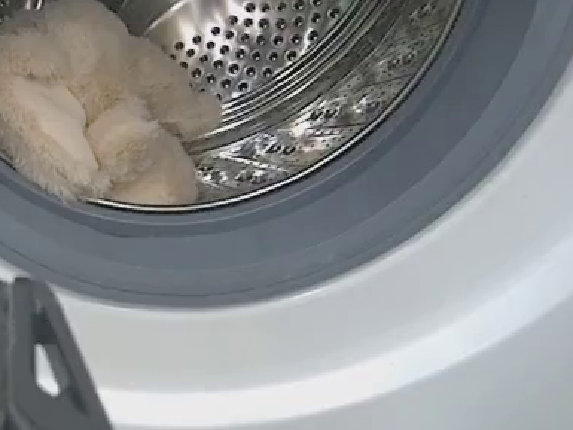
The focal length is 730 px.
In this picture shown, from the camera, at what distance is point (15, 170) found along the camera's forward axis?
448mm

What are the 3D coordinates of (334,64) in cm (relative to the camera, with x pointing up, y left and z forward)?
(14.6, -4.0, 77.3)

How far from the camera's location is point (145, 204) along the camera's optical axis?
49.7 centimetres

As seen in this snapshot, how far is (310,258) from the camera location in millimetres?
431

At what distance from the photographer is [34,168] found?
1.464 ft

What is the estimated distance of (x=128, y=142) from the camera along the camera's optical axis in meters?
0.482

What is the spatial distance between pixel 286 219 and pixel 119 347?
12.7 cm

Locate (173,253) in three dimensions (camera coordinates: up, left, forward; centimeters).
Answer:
(-2.3, 6.6, 43.8)

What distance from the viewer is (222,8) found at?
74.5cm

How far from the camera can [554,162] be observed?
43.2 cm

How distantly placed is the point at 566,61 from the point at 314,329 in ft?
0.611

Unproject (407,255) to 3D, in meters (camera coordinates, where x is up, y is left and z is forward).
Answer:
(-0.023, -0.062, 0.447)

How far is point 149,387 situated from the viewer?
45.6 cm

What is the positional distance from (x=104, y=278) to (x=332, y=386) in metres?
0.157

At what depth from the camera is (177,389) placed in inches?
18.14

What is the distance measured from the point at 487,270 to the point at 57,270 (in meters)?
0.239

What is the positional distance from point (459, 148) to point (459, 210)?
0.039 metres
